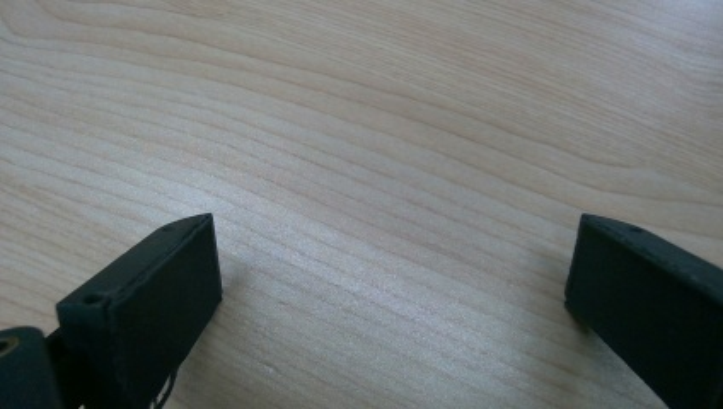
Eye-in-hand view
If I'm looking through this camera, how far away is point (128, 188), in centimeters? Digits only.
11.2
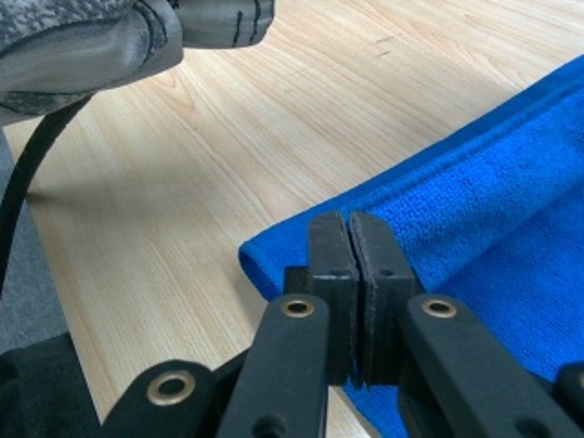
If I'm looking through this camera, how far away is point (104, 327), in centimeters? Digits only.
19.5
